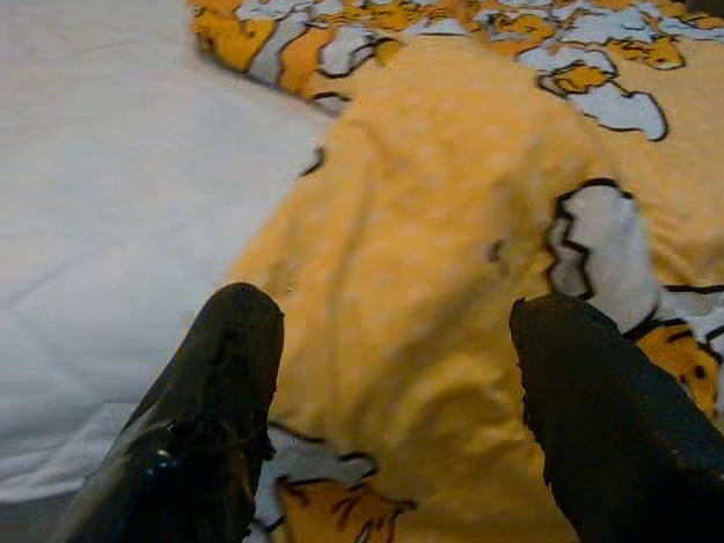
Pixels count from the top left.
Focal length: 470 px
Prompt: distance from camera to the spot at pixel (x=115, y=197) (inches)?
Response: 15.7

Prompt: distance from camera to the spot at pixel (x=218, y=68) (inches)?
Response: 24.1

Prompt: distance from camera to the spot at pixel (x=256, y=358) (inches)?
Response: 3.3

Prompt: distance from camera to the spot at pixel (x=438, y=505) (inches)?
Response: 16.1

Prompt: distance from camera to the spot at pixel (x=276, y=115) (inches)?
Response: 20.2

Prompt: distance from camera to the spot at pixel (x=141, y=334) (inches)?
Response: 12.5

